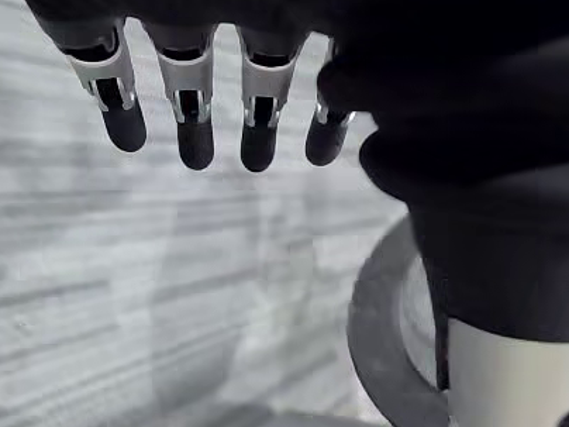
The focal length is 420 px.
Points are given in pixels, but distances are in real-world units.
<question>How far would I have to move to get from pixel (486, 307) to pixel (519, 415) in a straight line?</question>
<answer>Best guess: 31 millimeters.</answer>
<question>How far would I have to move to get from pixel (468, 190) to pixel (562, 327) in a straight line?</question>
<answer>Best guess: 32 millimeters.</answer>
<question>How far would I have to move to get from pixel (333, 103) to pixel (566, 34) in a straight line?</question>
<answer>Best guess: 31 millimeters.</answer>
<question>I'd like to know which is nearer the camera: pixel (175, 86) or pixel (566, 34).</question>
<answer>The nearer one is pixel (566, 34).</answer>
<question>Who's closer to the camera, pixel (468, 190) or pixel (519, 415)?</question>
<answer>I'd say pixel (468, 190).</answer>
